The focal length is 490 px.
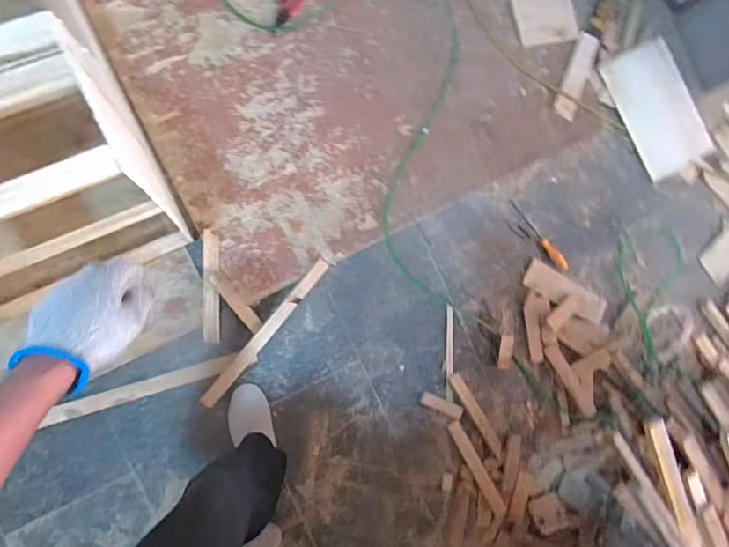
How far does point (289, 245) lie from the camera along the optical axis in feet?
4.01

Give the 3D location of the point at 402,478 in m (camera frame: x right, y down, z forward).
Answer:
(0.099, 0.528, 1.248)

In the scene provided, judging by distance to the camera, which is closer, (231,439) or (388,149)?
(231,439)

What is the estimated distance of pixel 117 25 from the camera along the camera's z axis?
1151 mm

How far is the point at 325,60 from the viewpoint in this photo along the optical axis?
1.26 m

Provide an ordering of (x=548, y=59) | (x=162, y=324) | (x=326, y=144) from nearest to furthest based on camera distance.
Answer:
(x=162, y=324)
(x=326, y=144)
(x=548, y=59)

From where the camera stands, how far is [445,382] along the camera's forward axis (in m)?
1.29

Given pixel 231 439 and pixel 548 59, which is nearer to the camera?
pixel 231 439

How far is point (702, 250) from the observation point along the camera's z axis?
4.805ft

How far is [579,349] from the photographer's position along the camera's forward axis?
1.32m

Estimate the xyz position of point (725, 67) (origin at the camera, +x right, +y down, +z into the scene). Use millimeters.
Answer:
(1030, -588, 1399)

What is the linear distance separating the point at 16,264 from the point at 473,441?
3.564ft

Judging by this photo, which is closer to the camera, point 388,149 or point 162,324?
point 162,324

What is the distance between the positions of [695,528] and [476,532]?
494mm

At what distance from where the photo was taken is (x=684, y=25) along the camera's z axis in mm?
1419

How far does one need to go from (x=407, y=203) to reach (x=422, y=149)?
154 mm

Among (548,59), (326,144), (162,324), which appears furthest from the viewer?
(548,59)

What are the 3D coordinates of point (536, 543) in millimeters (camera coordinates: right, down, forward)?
(444, 698, 1247)

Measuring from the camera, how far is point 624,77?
143.1 cm

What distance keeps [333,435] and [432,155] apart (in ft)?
2.54

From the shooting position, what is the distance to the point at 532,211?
1371 millimetres

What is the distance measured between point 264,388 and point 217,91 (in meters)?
0.74

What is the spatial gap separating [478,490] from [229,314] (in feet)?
2.58
